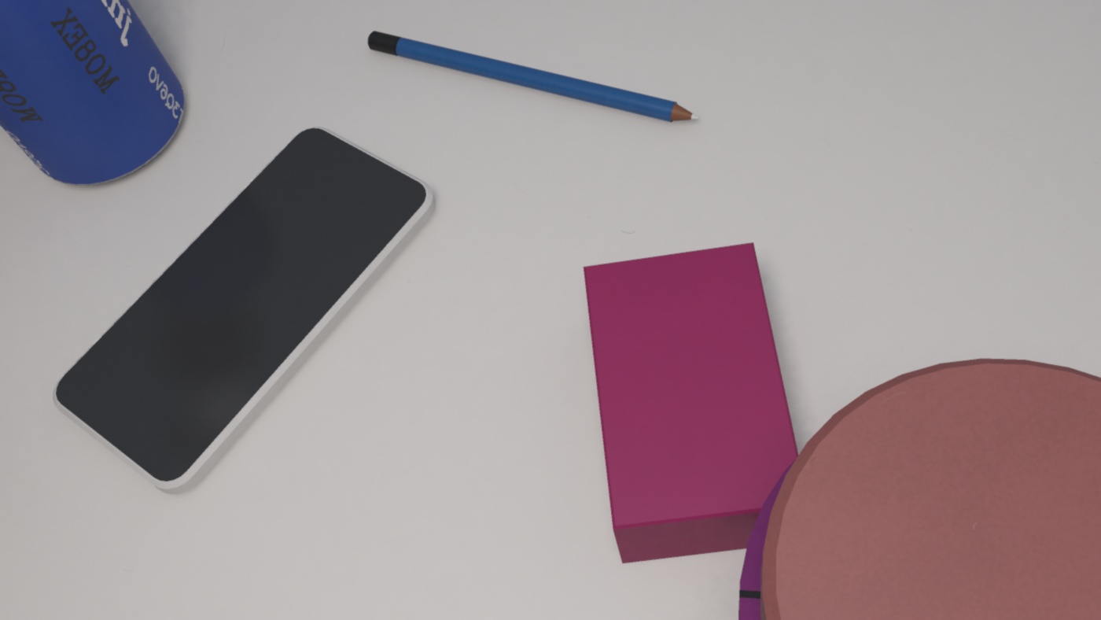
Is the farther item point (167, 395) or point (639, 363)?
point (167, 395)

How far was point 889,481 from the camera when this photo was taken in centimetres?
17.0

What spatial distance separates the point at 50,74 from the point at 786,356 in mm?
271

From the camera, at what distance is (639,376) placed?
1.050 feet

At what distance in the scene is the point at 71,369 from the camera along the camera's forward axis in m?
0.38

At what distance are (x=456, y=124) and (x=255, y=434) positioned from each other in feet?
0.47

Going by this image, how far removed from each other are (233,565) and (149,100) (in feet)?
0.61

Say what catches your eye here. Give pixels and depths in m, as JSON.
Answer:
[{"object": "box", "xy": [687, 400], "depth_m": 0.314}]

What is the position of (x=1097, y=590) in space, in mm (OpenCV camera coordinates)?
(80, 41, 158)

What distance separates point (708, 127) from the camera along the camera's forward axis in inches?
15.92

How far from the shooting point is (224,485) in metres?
0.36

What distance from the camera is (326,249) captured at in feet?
1.28

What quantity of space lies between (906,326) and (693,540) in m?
0.10

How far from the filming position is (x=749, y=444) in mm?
305

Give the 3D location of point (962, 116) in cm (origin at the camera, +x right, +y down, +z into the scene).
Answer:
(14.9, -7.0, 39.1)

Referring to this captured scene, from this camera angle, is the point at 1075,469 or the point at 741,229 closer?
the point at 1075,469

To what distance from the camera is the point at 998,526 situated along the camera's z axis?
165mm

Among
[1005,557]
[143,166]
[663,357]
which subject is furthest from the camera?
[143,166]
